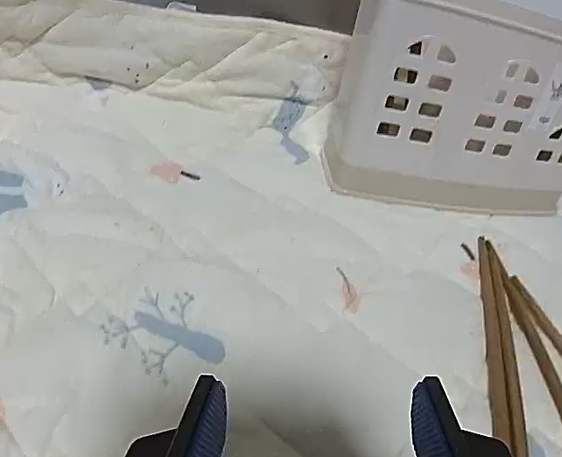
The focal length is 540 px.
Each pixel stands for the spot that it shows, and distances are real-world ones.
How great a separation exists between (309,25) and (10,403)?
333 millimetres

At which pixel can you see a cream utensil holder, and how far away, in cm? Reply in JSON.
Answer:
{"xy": [467, 109], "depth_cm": 32.6}

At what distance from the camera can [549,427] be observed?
0.767 ft

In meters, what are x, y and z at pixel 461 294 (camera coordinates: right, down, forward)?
(0.106, 0.039, 0.304)

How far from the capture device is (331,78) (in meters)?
0.412

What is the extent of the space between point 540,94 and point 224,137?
0.225 metres

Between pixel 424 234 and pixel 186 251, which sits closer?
pixel 186 251

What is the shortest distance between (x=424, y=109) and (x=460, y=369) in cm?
16.2

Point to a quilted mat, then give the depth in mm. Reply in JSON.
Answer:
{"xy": [225, 259], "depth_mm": 297}

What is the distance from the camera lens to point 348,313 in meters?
0.280

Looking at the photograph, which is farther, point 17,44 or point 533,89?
point 17,44

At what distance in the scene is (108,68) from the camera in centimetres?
37.0

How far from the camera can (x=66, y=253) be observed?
0.907 ft

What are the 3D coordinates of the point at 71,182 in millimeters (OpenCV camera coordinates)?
(-132, -30, 322)

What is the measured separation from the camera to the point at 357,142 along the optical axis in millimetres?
346

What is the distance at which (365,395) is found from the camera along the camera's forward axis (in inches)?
9.48

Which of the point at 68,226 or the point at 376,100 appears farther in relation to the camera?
the point at 376,100

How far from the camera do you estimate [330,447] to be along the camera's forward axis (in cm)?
21.6

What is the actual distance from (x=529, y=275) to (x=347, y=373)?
0.158m
